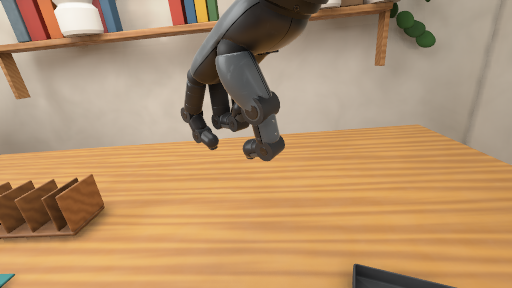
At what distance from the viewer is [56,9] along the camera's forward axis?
1356 millimetres

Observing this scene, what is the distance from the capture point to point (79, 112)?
6.442ft

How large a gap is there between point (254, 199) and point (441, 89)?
1.98 metres

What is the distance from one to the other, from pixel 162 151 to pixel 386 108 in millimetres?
1745

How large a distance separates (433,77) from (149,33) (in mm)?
2096

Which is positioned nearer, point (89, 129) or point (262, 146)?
point (262, 146)

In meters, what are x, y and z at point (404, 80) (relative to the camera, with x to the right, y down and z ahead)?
(1.160, -0.496, 1.754)

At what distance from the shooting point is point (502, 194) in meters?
0.49

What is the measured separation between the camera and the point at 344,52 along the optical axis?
66.96 inches

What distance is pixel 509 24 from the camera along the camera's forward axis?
1.50 metres

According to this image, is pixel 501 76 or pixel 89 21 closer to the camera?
pixel 89 21

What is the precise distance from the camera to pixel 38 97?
1.93 m

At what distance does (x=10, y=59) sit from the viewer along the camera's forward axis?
1672 mm

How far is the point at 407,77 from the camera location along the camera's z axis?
68.71 inches

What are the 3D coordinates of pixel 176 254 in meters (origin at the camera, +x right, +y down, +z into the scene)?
(-0.147, 0.204, 0.415)

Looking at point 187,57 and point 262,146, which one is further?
point 187,57

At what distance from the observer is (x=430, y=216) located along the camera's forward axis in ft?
1.46

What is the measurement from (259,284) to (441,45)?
211.3cm

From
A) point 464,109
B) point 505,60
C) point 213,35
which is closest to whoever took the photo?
point 213,35

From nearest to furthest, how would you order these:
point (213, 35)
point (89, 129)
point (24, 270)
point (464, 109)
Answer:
1. point (213, 35)
2. point (24, 270)
3. point (464, 109)
4. point (89, 129)

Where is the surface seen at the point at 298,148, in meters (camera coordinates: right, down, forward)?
(0.157, 0.017, 0.830)

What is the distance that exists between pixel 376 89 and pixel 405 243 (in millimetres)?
1675

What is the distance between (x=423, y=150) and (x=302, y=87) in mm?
1196
